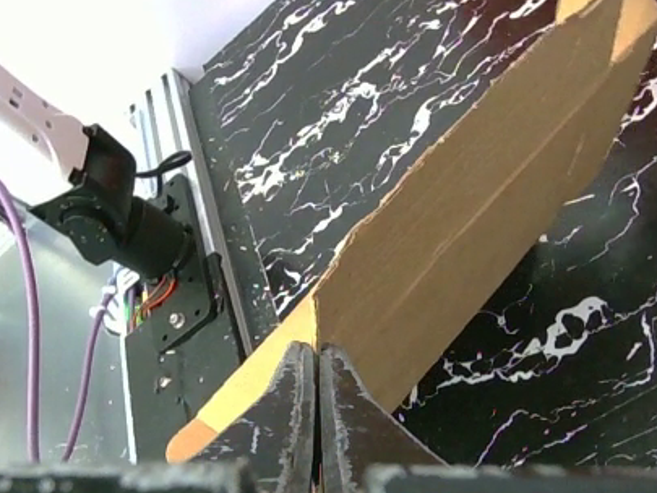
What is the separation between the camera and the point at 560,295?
1.215ft

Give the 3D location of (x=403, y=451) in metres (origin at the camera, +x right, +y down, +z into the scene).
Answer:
(0.010, 0.027, 0.083)

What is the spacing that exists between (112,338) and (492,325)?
1.277ft

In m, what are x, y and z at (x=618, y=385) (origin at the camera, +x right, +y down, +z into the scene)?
(0.152, 0.073, 0.328)

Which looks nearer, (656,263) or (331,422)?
(331,422)

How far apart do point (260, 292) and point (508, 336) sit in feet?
0.730

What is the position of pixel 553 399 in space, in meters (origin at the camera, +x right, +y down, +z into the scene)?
(0.124, 0.084, 0.344)

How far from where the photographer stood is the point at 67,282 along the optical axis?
72.0 centimetres

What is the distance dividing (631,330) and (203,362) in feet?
1.071

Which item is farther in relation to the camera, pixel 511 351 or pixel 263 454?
pixel 511 351

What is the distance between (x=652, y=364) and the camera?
32.3cm

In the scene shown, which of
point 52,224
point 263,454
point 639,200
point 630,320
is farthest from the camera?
point 52,224

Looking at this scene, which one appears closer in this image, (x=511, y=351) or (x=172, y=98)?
(x=511, y=351)

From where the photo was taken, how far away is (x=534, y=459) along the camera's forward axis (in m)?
0.334

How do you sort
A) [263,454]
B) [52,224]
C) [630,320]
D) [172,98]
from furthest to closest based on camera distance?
[172,98], [52,224], [630,320], [263,454]

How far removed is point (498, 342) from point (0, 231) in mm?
776

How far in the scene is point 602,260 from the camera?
0.365 m

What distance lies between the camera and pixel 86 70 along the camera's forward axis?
792 mm

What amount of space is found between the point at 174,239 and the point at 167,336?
0.089 meters

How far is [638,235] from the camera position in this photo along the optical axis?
360mm

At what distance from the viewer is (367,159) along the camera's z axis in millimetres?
524

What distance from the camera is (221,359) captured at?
510 millimetres

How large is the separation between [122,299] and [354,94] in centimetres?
30.3
